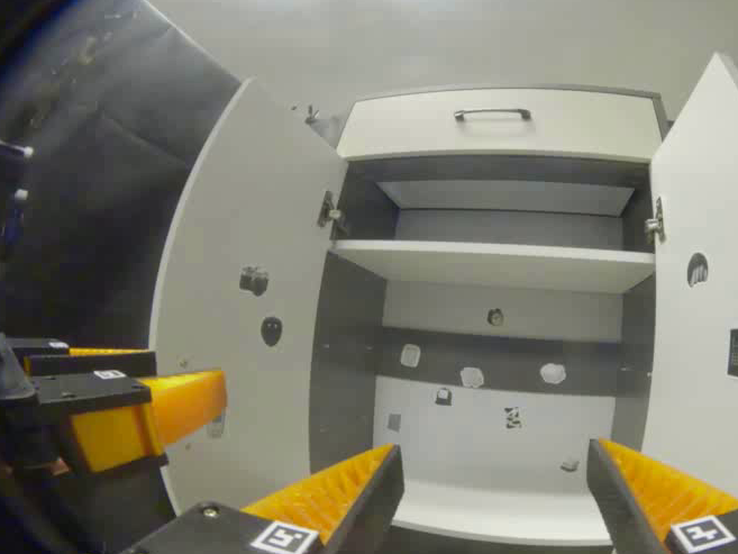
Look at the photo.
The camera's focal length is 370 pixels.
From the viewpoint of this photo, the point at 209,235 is 33.2 cm away.
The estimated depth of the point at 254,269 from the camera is 39.5 cm.
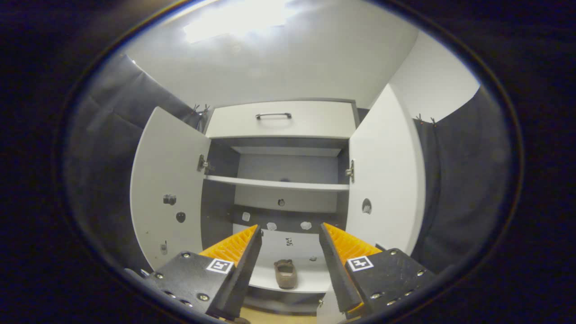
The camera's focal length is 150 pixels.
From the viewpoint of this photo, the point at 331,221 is 58.6 cm away.
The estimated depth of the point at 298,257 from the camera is 55.2 cm.
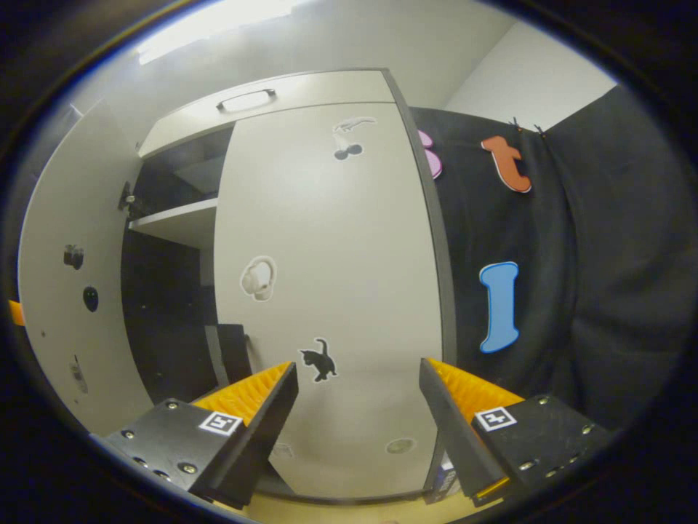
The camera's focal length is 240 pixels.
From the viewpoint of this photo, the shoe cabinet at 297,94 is 28.3 cm away.
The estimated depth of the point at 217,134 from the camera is 29.2 cm.
